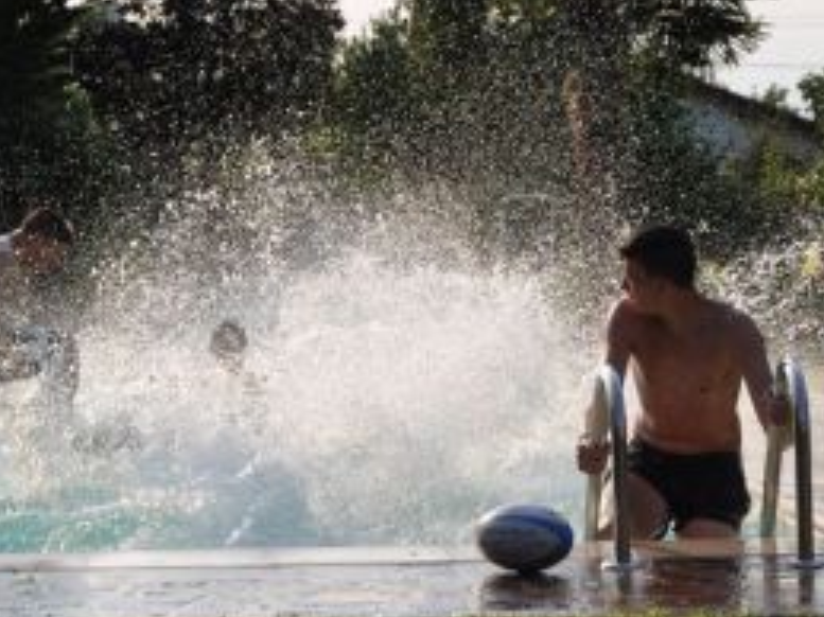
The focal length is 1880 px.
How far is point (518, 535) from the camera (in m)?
6.086
